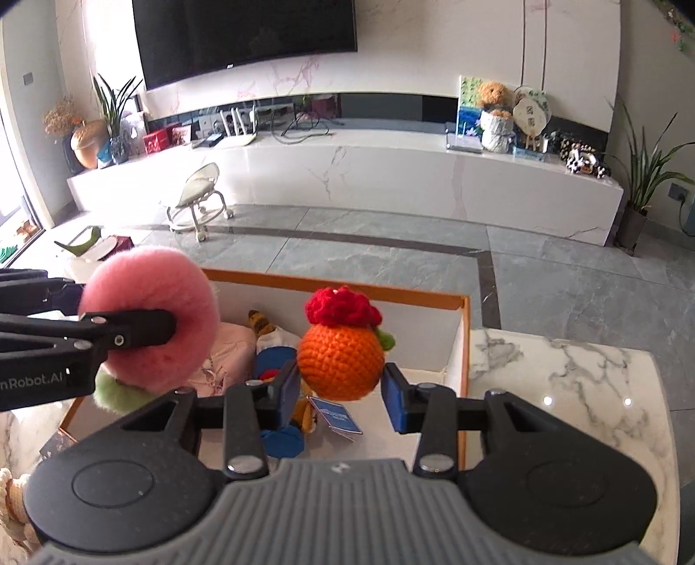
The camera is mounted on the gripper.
the white marble table @ (565,370) distance from lens ... 31 centimeters
the open orange box @ (465,330)–the point at (114,185) distance ... 217 centimeters
depth to the open orange box @ (465,330) ... 24 centimeters
distance from camera to the point at (569,294) ... 95 centimeters
